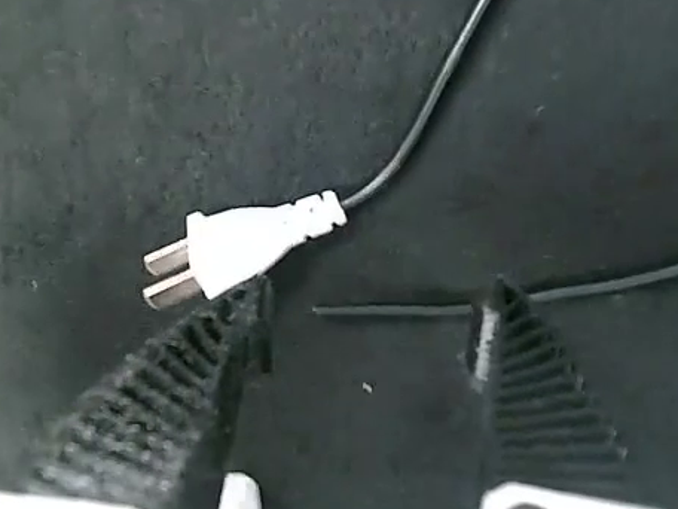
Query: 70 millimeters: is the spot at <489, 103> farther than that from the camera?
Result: yes
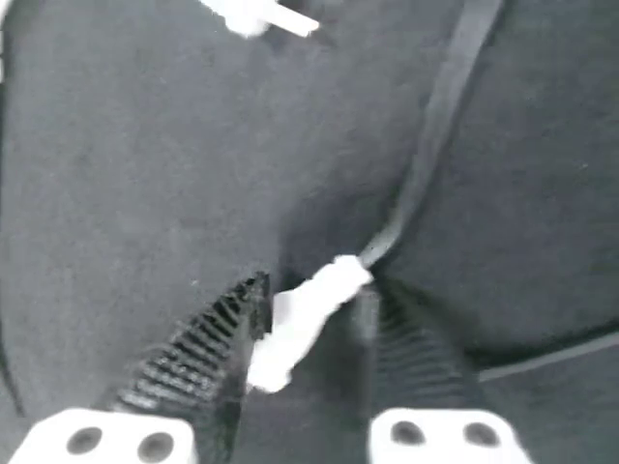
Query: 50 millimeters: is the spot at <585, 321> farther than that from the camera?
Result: yes
